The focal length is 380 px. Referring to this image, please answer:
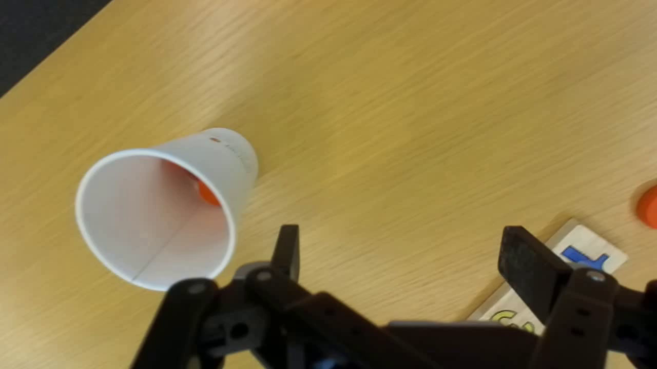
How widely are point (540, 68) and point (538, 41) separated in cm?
1.8

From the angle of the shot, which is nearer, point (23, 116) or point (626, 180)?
point (626, 180)

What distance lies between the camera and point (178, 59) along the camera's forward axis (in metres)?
0.28

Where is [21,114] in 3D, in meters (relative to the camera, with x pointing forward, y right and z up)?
(0.306, -0.251, 0.058)

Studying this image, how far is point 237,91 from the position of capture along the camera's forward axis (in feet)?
0.94

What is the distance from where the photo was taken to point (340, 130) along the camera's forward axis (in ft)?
0.95

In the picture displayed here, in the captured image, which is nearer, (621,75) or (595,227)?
(621,75)

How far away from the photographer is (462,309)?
34.6 centimetres

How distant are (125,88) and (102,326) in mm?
263

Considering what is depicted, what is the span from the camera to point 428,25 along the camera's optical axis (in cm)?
25.5

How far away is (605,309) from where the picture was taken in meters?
0.09

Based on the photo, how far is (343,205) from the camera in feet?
1.03

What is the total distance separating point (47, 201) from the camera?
0.34m

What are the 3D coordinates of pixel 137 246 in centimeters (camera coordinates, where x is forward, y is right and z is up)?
(23.3, -11.9, -3.8)

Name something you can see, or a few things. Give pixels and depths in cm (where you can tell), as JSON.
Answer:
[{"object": "white cup", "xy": [225, 164], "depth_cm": 22.3}, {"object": "round orange block", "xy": [208, 195]}]

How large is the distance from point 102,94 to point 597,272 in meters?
0.33

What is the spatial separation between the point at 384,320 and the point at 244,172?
0.676 ft

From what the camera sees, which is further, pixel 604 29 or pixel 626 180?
pixel 626 180
